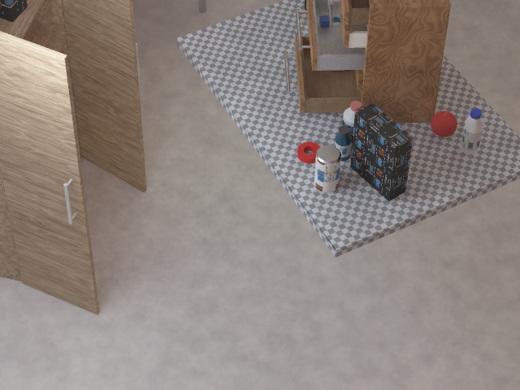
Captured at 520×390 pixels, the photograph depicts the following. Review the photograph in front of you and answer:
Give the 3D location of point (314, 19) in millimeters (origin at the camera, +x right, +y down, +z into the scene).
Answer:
(152, -486, 3862)

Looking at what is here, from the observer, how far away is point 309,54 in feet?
13.379

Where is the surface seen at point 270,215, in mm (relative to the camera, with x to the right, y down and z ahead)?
(33, 68, 4593)

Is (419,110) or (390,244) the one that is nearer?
(419,110)

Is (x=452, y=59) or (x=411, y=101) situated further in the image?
(x=452, y=59)

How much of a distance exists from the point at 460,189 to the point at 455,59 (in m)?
1.435

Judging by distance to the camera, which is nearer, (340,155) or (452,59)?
(340,155)

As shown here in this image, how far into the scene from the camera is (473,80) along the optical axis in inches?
198.12

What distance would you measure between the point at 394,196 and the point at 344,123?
0.255 meters

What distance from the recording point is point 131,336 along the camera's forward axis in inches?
167.84

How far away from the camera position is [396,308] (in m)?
4.347

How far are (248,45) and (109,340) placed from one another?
99.4 cm

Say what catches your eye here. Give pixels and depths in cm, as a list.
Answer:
- bottle (472, 132): 378.5 cm

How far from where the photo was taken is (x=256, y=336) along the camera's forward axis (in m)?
4.268

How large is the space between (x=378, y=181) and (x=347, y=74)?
43.9 cm

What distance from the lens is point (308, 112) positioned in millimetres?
3922

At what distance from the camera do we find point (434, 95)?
151.56 inches

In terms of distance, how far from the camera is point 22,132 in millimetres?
3816
